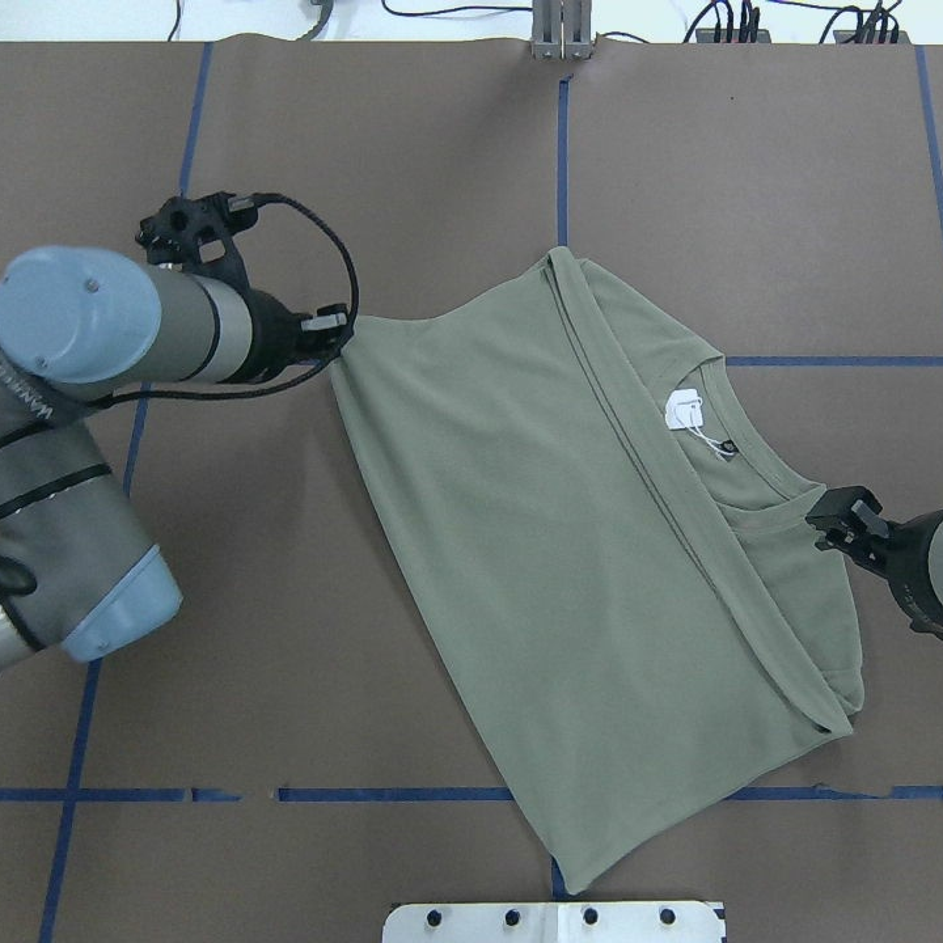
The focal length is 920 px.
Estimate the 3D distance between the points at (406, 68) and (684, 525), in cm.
61.1
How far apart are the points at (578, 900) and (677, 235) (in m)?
0.64
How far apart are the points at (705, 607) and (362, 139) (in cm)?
61.6
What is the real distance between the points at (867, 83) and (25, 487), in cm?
92.2
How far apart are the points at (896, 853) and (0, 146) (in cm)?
112.3
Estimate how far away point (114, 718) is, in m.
0.77
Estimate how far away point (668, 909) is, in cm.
71.4
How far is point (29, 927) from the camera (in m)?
0.71
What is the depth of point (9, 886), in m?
0.73
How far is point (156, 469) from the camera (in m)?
0.85
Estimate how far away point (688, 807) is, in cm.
74.7
